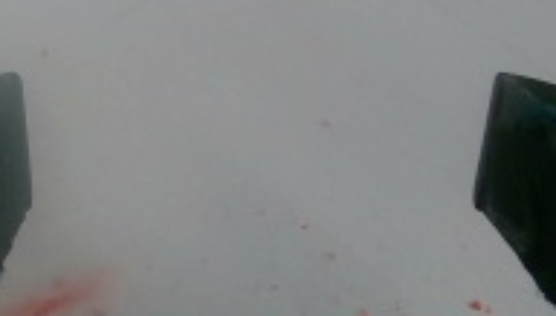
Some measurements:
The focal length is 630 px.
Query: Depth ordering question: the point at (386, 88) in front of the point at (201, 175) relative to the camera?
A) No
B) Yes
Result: A) No
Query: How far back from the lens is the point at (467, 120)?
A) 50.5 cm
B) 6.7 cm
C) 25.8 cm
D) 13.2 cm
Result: C) 25.8 cm
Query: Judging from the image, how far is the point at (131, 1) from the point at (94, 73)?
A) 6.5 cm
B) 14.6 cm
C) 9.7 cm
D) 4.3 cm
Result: D) 4.3 cm
